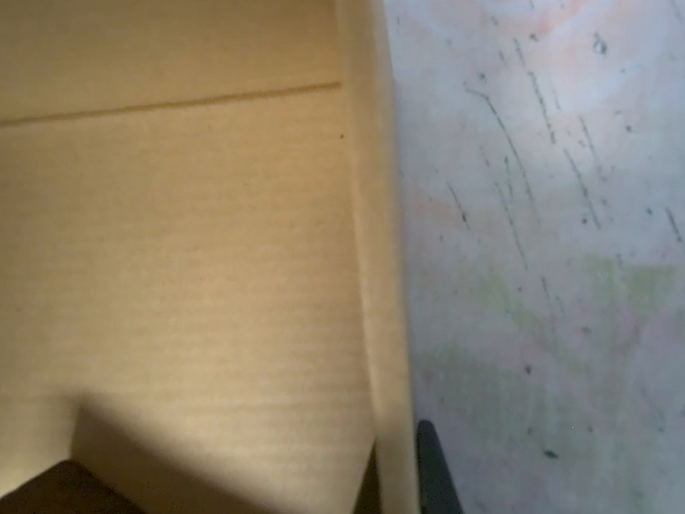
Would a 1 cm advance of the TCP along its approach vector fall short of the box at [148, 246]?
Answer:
yes
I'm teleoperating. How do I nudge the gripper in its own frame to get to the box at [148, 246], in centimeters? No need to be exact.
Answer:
Move 7 cm to the left, 3 cm up and 3 cm forward.
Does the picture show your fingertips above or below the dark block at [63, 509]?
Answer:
The fingertips appear above the dark block at [63, 509] in the picture.
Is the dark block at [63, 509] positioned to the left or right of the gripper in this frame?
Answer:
Left, judging by the image.
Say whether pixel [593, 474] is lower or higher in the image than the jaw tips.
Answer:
In the image, pixel [593, 474] appears lower than the jaw tips.
